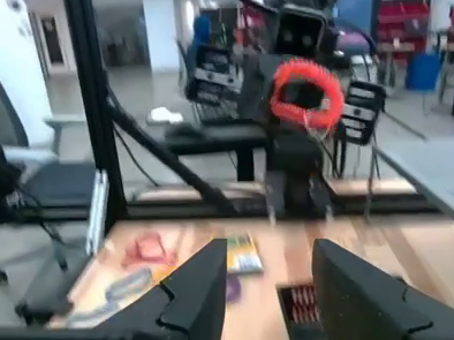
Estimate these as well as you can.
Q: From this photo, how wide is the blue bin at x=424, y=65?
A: 42 cm
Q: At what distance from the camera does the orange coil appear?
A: 30 cm
